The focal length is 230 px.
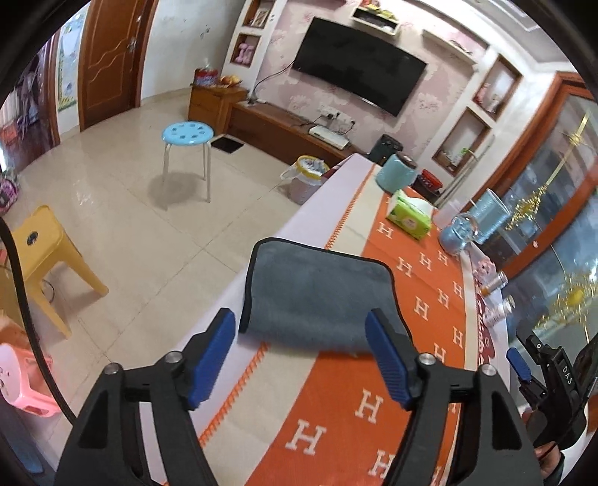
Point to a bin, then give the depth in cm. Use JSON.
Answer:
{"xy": [307, 180], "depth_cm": 158.2}

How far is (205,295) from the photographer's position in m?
1.101

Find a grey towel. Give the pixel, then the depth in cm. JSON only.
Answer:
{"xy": [318, 295], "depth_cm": 37.6}

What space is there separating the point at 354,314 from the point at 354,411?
164mm

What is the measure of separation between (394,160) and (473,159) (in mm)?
1520

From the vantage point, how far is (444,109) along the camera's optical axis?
1.416m

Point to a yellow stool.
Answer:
[41, 258]

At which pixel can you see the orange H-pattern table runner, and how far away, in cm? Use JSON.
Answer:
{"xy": [422, 310], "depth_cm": 46.1}

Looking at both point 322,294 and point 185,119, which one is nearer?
point 322,294

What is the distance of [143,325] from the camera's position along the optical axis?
882mm

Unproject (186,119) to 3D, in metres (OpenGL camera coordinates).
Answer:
(-1.271, 1.525, -2.077)

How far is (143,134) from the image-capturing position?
1.701 m

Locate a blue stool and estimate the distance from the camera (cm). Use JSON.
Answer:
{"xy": [187, 135], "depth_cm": 105.8}

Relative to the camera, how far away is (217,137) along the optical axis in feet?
6.600

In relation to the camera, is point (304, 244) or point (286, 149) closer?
point (304, 244)

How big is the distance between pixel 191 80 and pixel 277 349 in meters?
3.926

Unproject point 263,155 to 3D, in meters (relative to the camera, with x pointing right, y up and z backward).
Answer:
(-0.325, 0.932, -2.050)

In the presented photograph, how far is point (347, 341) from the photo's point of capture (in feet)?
1.088

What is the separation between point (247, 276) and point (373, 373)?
262 millimetres

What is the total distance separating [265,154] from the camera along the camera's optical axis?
2.080 meters

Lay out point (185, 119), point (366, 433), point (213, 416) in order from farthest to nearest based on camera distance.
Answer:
1. point (185, 119)
2. point (366, 433)
3. point (213, 416)

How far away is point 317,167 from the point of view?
1619 mm
